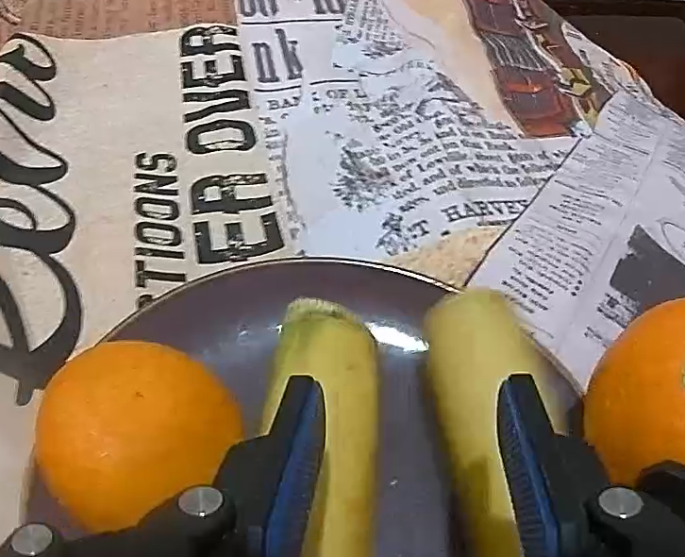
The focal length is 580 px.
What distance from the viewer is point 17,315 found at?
0.720 feet

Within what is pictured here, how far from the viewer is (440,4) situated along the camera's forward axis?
1.394ft

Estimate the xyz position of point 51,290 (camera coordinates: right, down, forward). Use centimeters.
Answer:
(-12.9, 0.7, 23.4)

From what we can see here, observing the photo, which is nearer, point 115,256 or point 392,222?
point 115,256

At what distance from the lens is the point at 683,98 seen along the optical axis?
4.923 ft

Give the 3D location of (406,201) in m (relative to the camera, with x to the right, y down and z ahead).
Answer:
(0.031, -0.038, 0.281)

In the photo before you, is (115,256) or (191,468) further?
(115,256)

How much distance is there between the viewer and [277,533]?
0.079 meters

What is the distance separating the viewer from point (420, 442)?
19.2 cm

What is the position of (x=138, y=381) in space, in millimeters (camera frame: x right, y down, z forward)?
(-57, 29, 152)

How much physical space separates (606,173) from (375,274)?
16.9cm

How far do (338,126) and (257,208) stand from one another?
0.078 metres

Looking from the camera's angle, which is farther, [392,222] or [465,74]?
[465,74]

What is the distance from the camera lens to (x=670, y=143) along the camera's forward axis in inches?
13.16

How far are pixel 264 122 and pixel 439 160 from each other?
0.348 ft

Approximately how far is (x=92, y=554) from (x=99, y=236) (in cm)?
21.1

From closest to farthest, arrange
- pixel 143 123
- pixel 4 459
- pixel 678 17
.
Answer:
pixel 4 459 → pixel 143 123 → pixel 678 17

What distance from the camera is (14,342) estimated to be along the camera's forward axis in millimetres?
210

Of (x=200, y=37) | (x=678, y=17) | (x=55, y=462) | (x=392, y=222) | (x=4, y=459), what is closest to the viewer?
(x=55, y=462)

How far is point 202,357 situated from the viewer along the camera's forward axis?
7.88 inches

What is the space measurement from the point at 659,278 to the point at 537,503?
215 millimetres

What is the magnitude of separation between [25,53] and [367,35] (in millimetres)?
242

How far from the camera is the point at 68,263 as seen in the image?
24.6 cm
